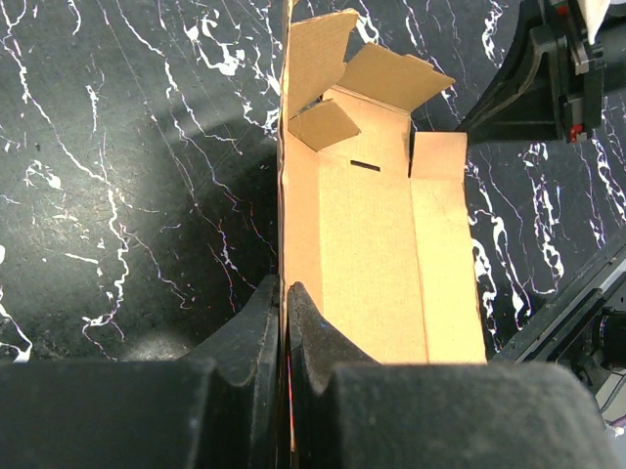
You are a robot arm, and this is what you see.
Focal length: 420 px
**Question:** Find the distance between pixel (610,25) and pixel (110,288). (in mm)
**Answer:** 354 millimeters.

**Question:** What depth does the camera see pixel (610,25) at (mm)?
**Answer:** 283 millimeters.

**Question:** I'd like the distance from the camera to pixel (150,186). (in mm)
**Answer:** 252 millimeters.

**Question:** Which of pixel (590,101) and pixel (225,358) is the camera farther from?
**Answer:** Pixel (590,101).

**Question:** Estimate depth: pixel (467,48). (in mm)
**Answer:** 415 millimeters.

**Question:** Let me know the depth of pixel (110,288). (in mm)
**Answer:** 235 millimeters.

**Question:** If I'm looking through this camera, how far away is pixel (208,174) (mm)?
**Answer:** 272 millimeters.

